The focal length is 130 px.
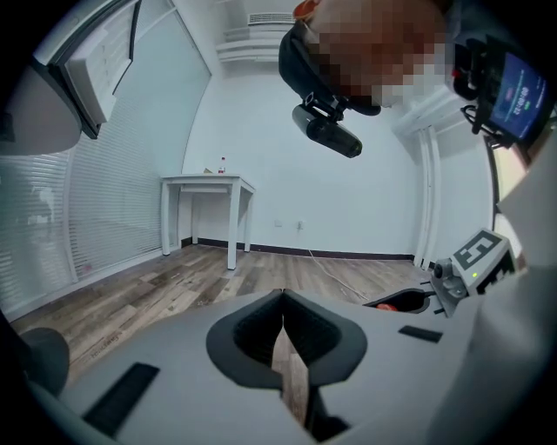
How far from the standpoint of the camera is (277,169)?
145.3cm

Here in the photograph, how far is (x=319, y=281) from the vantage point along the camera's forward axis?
3.148ft

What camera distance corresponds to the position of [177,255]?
1081 millimetres

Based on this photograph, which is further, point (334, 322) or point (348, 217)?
point (348, 217)

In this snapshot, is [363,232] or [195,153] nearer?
[195,153]

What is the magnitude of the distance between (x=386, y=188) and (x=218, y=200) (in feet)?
7.27

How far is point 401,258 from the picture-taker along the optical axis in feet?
5.12

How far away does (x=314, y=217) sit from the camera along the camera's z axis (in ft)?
4.98

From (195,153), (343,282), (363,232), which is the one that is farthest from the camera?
(363,232)

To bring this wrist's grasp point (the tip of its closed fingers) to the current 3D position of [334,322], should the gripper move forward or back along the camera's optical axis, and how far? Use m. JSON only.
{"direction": "back", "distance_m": 0.048}

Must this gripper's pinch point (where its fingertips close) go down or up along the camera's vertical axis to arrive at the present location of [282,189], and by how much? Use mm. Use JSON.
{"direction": "up", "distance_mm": 444}

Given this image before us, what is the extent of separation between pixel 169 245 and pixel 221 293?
85.5cm

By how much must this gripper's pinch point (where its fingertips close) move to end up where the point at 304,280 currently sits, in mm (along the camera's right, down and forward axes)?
(170, 387, 845)

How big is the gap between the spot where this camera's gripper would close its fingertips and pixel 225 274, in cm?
96.1

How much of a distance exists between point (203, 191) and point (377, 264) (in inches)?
79.47

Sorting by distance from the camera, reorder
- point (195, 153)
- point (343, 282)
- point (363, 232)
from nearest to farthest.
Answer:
point (343, 282) → point (195, 153) → point (363, 232)

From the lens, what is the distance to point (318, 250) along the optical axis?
5.096 ft

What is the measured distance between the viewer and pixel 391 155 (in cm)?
145.2

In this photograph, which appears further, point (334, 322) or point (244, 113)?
point (244, 113)

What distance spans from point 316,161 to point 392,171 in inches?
45.70

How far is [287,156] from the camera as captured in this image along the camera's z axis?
1440mm

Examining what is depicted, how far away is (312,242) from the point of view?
1.55m

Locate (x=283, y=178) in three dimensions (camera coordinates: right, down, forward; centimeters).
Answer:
(2.7, -51.1, 146.5)

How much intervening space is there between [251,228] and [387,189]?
1889 millimetres

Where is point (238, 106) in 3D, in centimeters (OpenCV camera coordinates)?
(-55.3, -154.2, 135.4)

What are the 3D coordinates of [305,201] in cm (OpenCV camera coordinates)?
(29.0, -25.4, 149.9)

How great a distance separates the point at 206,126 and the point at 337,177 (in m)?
1.79
